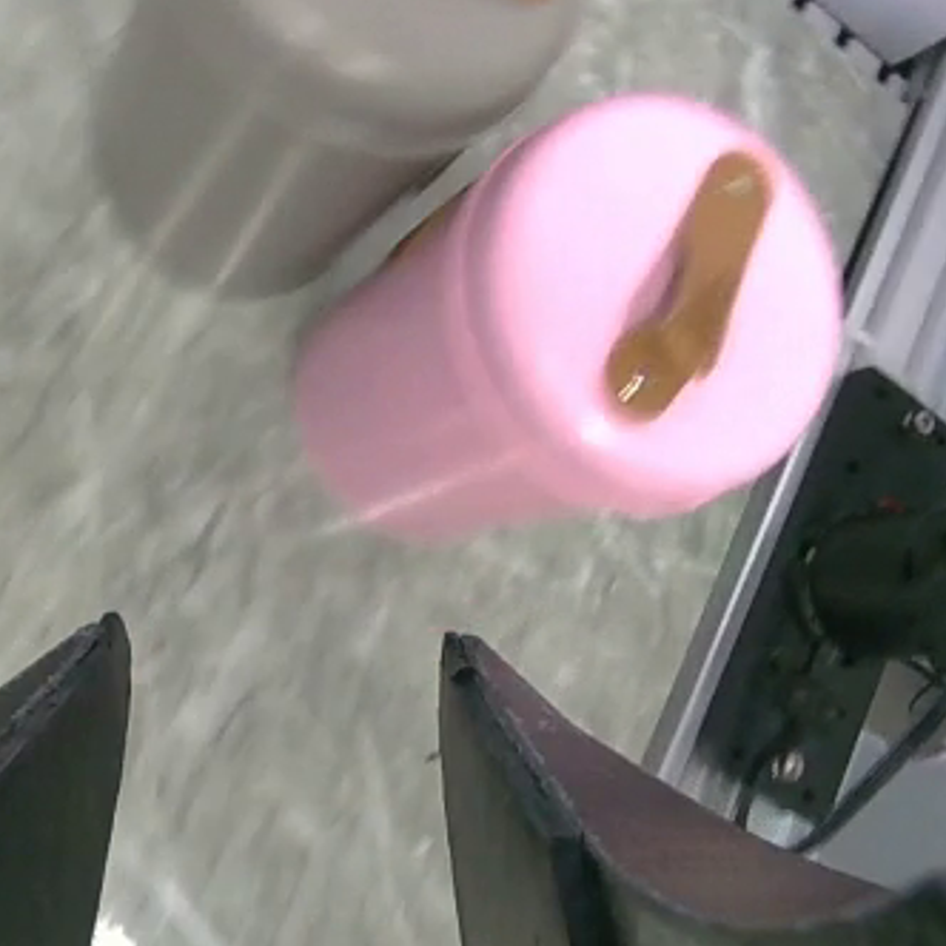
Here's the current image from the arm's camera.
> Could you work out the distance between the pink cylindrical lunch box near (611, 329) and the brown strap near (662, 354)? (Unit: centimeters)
1.4 cm.
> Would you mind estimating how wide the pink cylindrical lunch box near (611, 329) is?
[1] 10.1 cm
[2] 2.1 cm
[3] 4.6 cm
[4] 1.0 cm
1
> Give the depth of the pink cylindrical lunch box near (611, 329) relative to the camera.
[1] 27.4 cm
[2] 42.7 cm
1
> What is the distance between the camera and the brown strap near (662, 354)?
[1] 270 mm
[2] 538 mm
1
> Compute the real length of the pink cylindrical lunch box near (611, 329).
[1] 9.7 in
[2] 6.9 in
2
